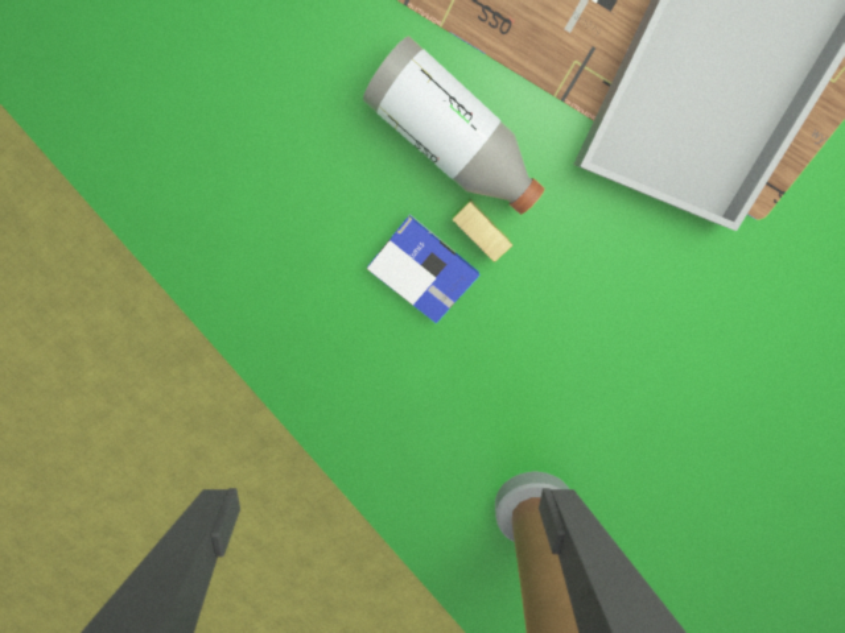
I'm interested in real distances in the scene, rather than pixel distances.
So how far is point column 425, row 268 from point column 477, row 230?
6 cm
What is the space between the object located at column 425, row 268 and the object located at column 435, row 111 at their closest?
5 cm
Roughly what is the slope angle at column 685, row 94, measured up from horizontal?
0 degrees
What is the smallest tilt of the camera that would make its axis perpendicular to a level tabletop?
20 degrees
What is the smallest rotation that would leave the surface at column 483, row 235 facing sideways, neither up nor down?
90 degrees
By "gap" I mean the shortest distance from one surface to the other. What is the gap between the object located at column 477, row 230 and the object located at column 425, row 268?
2 cm
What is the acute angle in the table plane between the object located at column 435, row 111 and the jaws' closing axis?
38 degrees
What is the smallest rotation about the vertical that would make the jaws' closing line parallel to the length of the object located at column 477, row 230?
42 degrees
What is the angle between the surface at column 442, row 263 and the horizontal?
0 degrees
